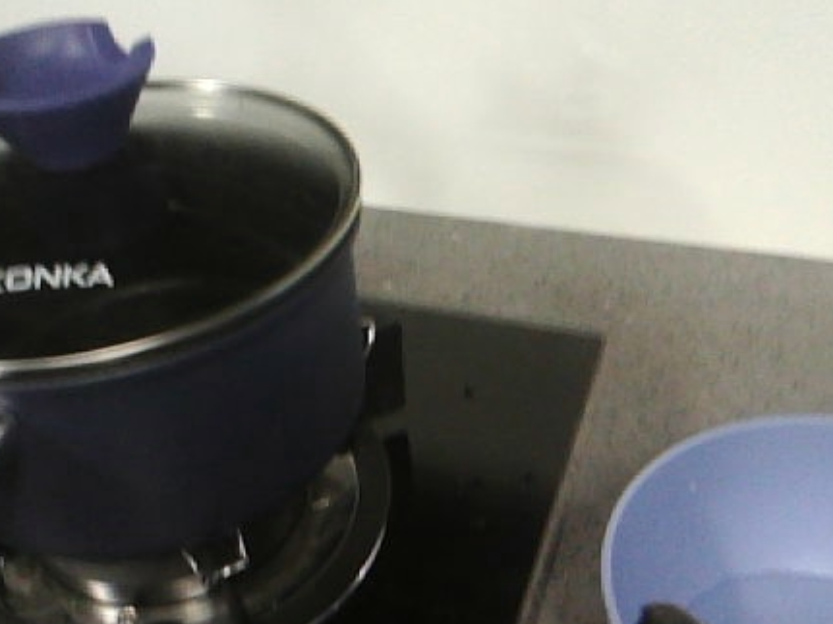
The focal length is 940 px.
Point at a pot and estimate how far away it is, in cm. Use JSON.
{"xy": [172, 406], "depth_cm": 25.2}
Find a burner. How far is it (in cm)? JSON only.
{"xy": [246, 594], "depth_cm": 35.0}
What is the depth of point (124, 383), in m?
0.240
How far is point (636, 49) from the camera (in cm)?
49.0
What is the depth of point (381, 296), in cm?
51.3
